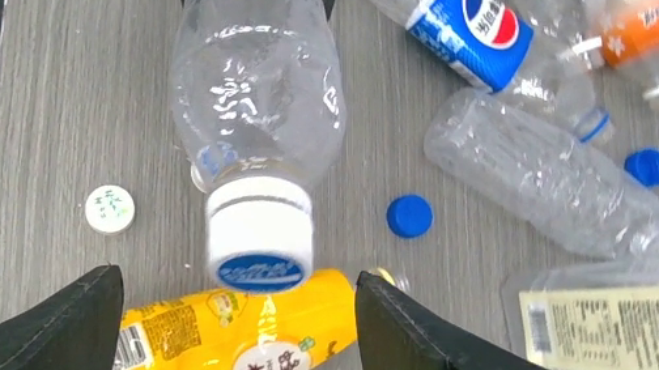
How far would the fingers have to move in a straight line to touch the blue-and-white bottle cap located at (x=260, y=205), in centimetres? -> Approximately 2.3 centimetres.
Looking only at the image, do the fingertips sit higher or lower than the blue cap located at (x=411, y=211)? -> The fingertips are lower in the image.
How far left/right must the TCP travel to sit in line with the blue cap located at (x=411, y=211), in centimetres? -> 11.7 centimetres to the right to line up with the blue cap located at (x=411, y=211).
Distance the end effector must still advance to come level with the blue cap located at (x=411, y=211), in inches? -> About 6.8 inches along the axis.
